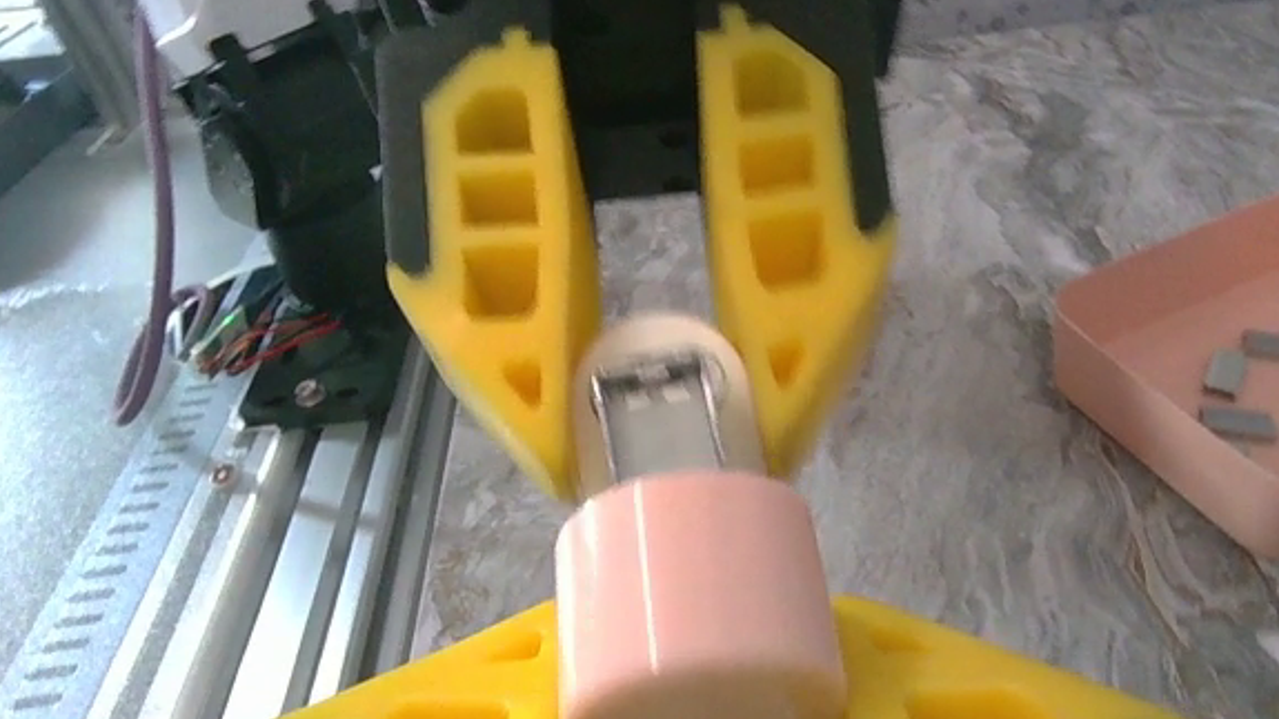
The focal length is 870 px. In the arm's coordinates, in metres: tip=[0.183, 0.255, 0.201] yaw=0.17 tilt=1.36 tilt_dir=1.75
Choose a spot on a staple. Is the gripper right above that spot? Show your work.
Staple: at (1262, 343)
Going straight down, the gripper lands at: (713, 646)
Error right in the picture: about 0.233 m
Error up in the picture: about 0.237 m
Picture right, in the arm's axes = (cos(yaw), sin(yaw)) = (cos(0.17), sin(0.17)) = (0.986, 0.169)
Picture up, in the arm's axes = (-sin(yaw), cos(yaw)) = (-0.169, 0.986)
Move = error right * picture right + error up * picture up = 0.233 * (0.986, 0.169) + 0.237 * (-0.169, 0.986) = (0.190, 0.273) m
Target = tip + move = (0.183, 0.255) + (0.190, 0.273) = (0.373, 0.528) m
Distance to move = sqrt(0.190^2 + 0.273^2) = 0.333 m
Lined up (within 0.02 m)? 0.333 >= 0.02, so no
